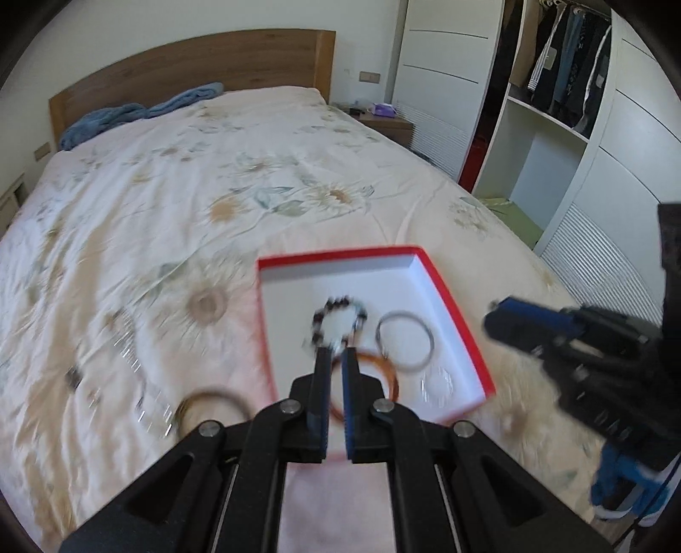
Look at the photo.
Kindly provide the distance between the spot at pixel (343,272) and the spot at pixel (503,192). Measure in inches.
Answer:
66.3 in
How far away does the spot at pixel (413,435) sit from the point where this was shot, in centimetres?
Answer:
Roughly 6.4 cm from the viewpoint.
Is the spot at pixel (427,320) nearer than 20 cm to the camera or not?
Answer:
no
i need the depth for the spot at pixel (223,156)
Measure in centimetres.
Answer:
Somewhere near 56.4 cm.
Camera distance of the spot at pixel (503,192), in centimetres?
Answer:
Roughly 142.2 cm.
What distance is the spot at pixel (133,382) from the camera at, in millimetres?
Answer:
I'd say 205 mm.
